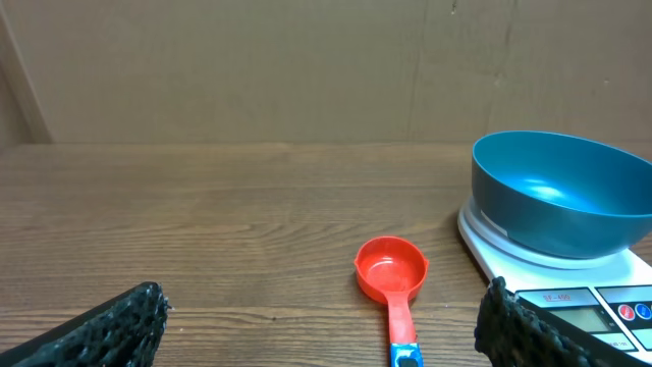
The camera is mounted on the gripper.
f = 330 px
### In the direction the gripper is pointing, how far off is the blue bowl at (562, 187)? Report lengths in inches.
10.6

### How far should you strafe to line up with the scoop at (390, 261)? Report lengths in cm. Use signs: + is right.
+6.3

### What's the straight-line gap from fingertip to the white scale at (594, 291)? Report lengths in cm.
30.5

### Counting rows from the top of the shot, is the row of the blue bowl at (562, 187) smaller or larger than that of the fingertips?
smaller

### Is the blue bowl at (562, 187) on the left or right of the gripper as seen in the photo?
right

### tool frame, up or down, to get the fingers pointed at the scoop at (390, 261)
down

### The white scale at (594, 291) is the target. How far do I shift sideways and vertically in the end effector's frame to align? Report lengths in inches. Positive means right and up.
(+9.1, -5.4)

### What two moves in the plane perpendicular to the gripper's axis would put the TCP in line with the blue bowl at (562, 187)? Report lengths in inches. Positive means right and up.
(+10.7, -3.9)

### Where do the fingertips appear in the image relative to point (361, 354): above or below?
above

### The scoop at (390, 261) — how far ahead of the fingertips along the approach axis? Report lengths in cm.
19.1

